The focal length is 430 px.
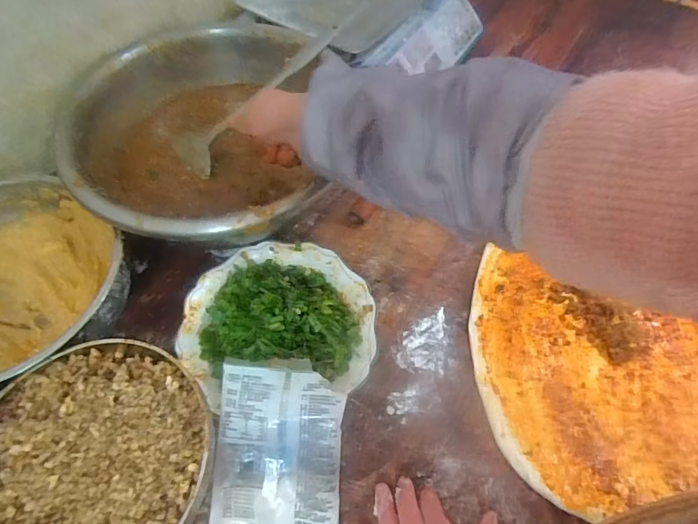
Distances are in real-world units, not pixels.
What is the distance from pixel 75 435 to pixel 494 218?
330mm

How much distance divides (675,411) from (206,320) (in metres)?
0.481

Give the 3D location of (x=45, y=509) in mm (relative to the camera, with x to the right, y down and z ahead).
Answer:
(-211, 172, 305)

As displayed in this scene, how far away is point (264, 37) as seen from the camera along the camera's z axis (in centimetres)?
56.0

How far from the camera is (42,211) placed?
477mm

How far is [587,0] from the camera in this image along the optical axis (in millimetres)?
846

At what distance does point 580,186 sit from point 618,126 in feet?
0.105

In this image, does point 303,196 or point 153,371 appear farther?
point 303,196

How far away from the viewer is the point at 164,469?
334mm

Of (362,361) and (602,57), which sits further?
(602,57)

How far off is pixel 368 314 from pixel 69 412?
0.883 feet

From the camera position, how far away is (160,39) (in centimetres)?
54.2

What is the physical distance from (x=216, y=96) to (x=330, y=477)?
48.7 centimetres

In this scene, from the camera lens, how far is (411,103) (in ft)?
0.926

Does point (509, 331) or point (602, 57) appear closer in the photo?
point (509, 331)

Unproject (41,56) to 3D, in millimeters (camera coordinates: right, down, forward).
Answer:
(-321, -215, 443)

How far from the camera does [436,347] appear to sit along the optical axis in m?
0.475

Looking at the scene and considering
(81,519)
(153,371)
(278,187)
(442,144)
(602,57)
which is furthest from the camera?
(602,57)

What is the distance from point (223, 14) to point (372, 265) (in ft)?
1.400

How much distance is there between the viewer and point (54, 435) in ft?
1.042

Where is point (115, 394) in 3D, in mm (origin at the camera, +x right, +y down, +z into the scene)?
(-188, 106, 350)

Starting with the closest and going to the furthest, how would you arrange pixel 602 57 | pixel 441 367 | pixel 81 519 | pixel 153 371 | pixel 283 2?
pixel 81 519
pixel 153 371
pixel 441 367
pixel 283 2
pixel 602 57

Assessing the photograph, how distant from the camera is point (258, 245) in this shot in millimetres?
486
